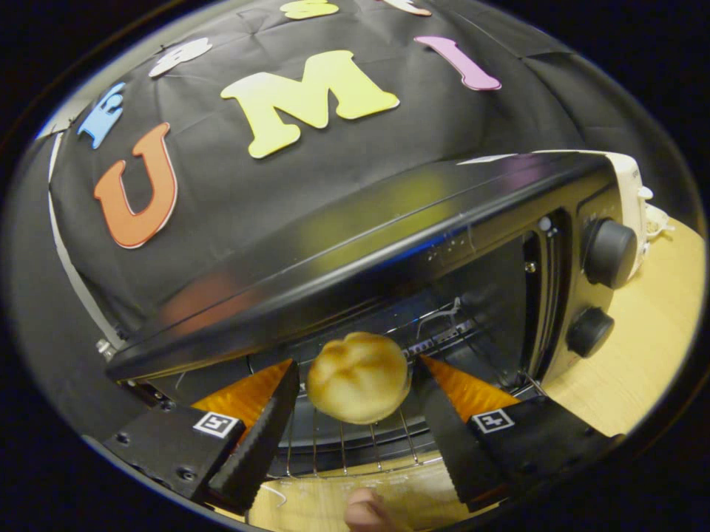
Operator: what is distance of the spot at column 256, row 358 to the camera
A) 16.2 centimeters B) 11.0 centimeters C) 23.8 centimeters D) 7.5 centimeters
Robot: C) 23.8 centimeters
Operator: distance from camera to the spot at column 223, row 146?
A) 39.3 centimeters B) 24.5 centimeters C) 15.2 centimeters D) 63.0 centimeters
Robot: A) 39.3 centimeters
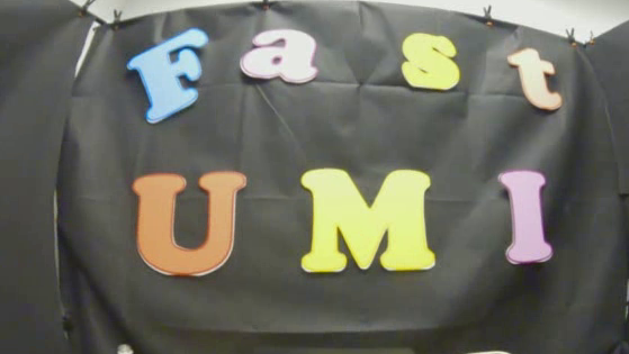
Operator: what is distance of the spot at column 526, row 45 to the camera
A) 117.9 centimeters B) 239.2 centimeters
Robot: A) 117.9 centimeters
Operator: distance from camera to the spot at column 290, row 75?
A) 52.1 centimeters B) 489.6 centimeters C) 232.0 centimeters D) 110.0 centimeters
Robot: D) 110.0 centimeters
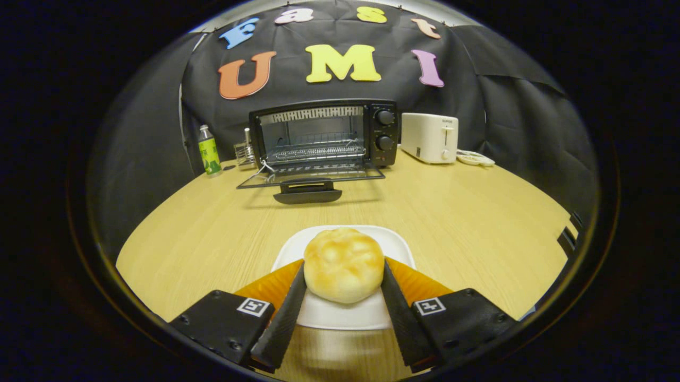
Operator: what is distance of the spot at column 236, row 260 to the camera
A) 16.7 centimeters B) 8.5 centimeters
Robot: A) 16.7 centimeters
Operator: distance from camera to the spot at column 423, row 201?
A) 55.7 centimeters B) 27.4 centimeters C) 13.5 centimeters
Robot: B) 27.4 centimeters
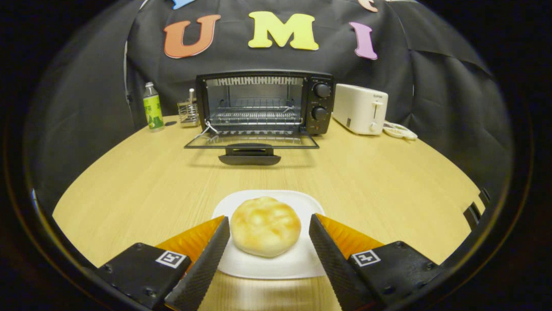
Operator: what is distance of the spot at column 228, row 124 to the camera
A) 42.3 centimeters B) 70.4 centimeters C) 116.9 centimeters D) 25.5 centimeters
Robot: A) 42.3 centimeters
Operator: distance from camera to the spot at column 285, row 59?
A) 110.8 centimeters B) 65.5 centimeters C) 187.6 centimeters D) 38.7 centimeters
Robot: B) 65.5 centimeters
